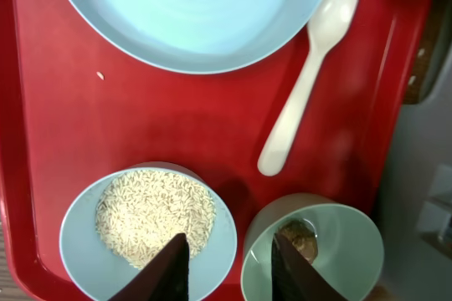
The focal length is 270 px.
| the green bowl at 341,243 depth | 25.7 cm. |
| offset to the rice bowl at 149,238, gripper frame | Left: 6.8 cm / down: 9.1 cm / forward: 9.8 cm. |
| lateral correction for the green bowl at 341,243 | Right. |
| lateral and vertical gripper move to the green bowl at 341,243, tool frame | Right: 10.4 cm / down: 12.0 cm. |
